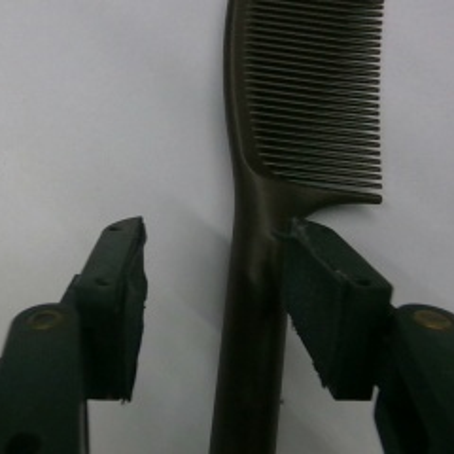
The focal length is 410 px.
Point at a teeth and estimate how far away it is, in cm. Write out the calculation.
Pixel: (311, 50)
Edges: (246, 95), (376, 96)
Size in the image = sqrt((376 - 246)^2 + (96 - 95)^2) = 130 px
Physical size ≈ 4.3 cm
Depth = focal length * physical size / size in the image = 410 * 4.3 / 130 = 13.6 cm
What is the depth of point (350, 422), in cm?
12.6
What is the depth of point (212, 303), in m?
0.132
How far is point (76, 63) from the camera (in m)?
0.143
